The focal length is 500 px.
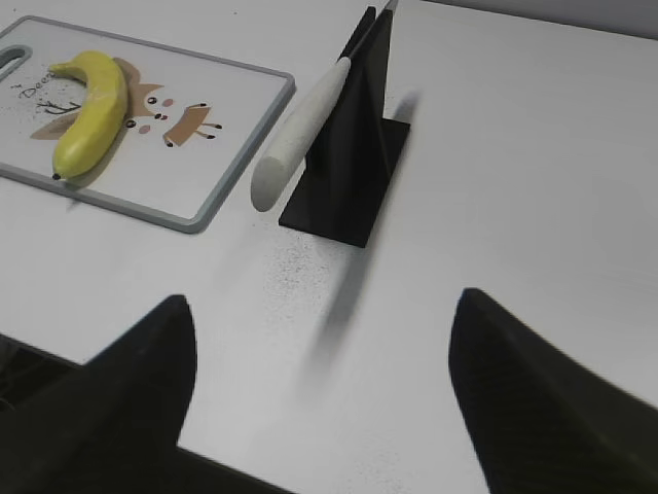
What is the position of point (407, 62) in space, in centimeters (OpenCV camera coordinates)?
(8.5, -18.4, 56.4)

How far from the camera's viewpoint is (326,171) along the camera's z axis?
1.184 ft

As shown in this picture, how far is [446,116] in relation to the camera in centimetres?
51.1

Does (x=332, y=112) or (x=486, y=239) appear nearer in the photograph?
(x=332, y=112)

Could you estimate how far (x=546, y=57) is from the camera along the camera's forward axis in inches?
22.22

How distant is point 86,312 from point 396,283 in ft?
0.78

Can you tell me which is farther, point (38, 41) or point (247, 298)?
point (38, 41)

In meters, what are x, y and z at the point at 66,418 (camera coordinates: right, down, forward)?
(-0.037, 0.027, 0.071)

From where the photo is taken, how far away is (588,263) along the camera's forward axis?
40.5 centimetres

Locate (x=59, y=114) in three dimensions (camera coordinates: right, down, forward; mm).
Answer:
(-273, -114, 511)

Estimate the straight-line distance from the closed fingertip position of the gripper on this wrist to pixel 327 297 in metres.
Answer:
0.27

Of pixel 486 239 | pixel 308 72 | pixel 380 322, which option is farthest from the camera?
pixel 308 72

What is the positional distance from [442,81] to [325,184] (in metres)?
0.24

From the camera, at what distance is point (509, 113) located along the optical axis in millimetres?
511

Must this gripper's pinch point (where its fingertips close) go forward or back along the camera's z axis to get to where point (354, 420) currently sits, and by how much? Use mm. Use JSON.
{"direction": "forward", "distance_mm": 214}

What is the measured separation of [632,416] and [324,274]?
0.34 metres

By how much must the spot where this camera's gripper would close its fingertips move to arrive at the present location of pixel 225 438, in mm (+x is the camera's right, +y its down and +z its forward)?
(-67, 111, 208)

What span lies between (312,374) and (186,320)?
257 mm

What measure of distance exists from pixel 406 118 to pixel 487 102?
0.290 feet

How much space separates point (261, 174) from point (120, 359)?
0.20m

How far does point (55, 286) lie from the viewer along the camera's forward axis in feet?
1.31

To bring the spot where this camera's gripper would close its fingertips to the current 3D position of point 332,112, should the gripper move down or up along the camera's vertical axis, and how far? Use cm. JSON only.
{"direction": "up", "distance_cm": 10.2}

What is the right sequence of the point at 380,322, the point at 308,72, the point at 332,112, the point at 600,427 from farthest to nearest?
the point at 308,72 > the point at 380,322 > the point at 332,112 > the point at 600,427

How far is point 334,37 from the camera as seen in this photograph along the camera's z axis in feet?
1.94

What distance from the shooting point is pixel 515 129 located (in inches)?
19.60

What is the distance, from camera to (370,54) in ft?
1.24

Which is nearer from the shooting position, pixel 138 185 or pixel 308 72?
pixel 138 185
